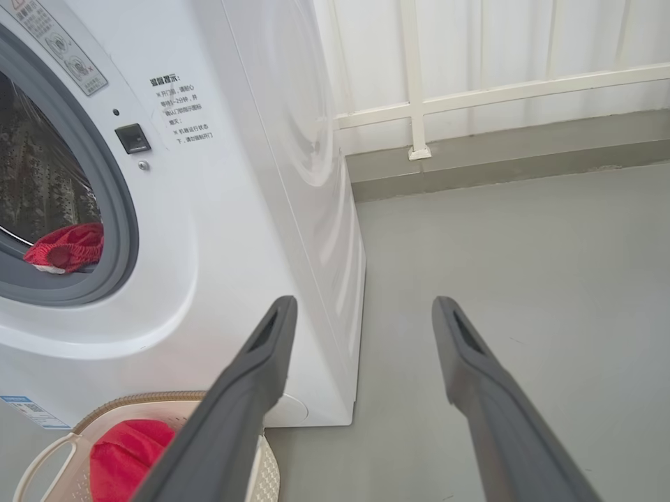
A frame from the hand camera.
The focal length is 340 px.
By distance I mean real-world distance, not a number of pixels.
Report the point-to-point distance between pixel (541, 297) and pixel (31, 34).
77.7 centimetres
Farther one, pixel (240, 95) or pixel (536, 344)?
Pixel (536, 344)
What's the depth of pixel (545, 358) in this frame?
54.2 centimetres
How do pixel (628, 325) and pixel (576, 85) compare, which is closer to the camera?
Pixel (628, 325)
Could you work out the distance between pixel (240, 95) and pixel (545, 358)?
58.2 centimetres
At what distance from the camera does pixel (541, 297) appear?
64.0 centimetres
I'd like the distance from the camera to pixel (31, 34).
25.2 centimetres
